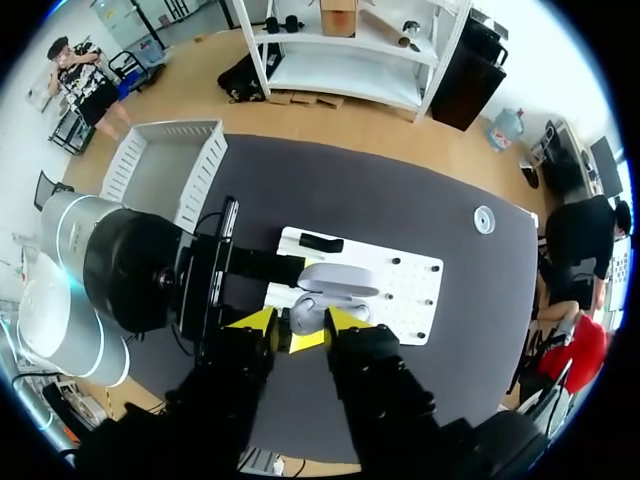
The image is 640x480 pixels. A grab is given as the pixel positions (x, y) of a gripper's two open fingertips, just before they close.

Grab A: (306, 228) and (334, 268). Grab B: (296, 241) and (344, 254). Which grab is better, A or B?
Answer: B

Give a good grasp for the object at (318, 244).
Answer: [[295, 240], [346, 249]]

